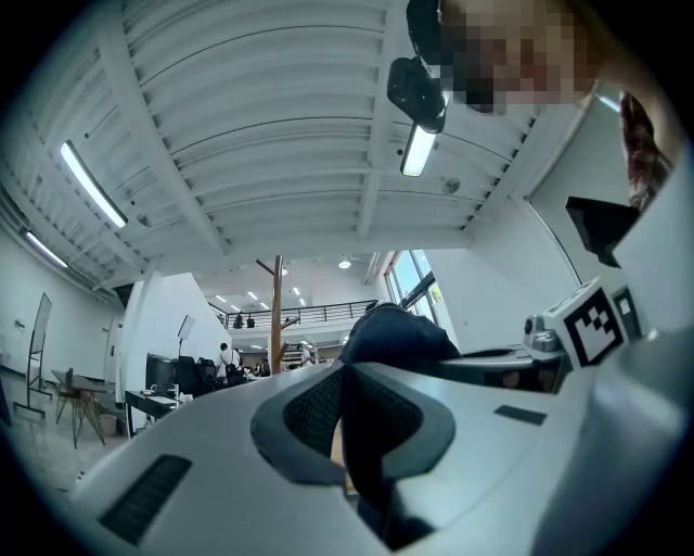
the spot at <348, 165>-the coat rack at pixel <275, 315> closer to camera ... coat rack at pixel <275, 315>
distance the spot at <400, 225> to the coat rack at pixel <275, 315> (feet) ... 7.5
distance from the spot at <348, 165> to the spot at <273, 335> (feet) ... 5.5
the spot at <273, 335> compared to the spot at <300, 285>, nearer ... spot at <273, 335>
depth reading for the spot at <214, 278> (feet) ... 18.5
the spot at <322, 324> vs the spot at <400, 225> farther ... spot at <322, 324>
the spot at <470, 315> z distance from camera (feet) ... 9.0
